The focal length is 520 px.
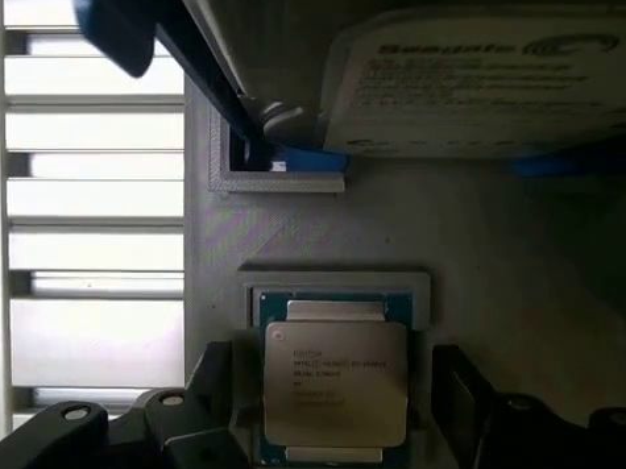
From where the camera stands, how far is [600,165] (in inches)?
5.53

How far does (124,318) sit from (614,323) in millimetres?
157

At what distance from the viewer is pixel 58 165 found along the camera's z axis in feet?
0.550

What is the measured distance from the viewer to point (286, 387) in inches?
5.99

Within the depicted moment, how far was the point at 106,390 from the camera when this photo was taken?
175mm

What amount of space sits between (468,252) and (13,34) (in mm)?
164

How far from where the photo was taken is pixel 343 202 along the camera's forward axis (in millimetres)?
161

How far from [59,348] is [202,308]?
0.054 m

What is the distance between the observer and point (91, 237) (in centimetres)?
16.9

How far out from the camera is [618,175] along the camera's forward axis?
0.147 meters

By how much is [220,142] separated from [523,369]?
0.118 m

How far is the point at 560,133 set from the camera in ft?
0.346

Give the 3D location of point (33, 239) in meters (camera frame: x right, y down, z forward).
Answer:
(-0.094, 0.002, 0.169)

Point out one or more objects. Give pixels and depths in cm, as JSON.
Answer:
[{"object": "hard drive", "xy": [501, 71], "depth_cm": 5.8}, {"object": "cpu", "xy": [336, 381], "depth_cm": 15.2}]

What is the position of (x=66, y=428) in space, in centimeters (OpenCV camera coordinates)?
(-4.3, 3.4, 8.9)
